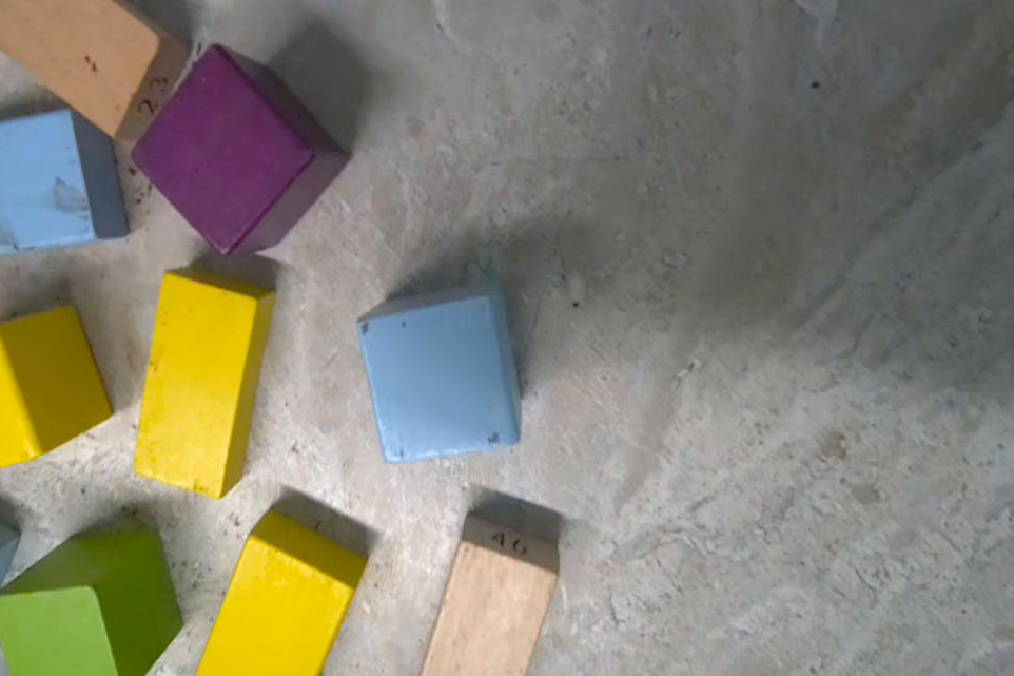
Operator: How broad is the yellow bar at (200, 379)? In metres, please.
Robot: 0.028
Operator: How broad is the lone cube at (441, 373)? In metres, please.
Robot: 0.031
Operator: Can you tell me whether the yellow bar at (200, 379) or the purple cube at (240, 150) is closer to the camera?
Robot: purple cube
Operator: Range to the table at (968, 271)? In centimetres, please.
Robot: 15.7
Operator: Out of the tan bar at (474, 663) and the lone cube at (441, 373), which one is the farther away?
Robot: tan bar
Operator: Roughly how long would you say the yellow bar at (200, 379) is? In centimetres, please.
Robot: 5.2
